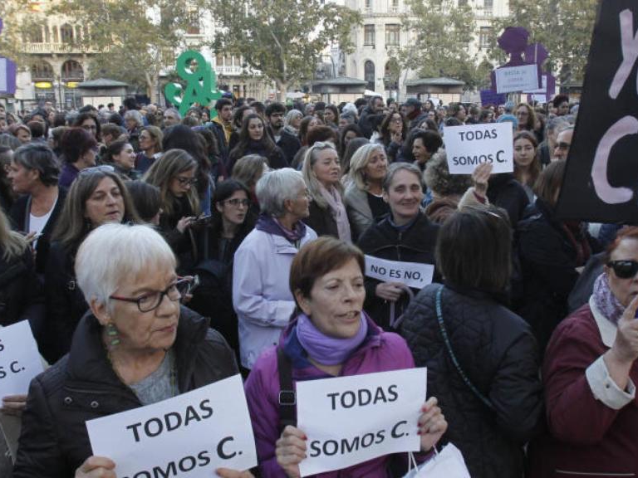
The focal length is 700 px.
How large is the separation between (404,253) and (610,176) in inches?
87.6

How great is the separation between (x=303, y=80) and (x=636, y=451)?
40576mm

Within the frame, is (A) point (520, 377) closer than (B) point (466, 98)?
Yes

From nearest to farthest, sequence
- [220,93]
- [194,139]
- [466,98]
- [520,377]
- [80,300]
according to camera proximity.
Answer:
1. [520,377]
2. [80,300]
3. [194,139]
4. [220,93]
5. [466,98]

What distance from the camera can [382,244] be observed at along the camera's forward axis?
14.7 ft

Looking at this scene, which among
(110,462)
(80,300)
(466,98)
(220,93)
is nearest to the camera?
(110,462)

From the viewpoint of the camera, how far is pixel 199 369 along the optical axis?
2457 mm

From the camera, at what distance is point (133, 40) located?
134ft

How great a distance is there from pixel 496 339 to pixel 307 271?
0.76 m

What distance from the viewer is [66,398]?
2.26 metres

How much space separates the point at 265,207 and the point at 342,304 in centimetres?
184

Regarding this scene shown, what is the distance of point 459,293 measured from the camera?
2.76 m

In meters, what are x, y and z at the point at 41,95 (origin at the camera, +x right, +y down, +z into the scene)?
(-26.26, -13.59, 66.72)

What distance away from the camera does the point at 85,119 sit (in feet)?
33.0

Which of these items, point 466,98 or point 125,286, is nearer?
point 125,286

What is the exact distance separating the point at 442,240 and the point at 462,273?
7.1 inches

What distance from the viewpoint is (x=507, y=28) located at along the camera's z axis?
1222cm

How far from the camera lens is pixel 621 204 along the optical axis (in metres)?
2.28

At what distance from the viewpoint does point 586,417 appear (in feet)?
7.93

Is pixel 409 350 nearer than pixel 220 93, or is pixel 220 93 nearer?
pixel 409 350

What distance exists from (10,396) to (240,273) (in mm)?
1480

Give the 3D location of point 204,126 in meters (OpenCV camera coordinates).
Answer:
(-1.59, -1.57, 9.72)

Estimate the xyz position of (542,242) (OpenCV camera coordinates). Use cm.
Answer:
(142, 2, 438)
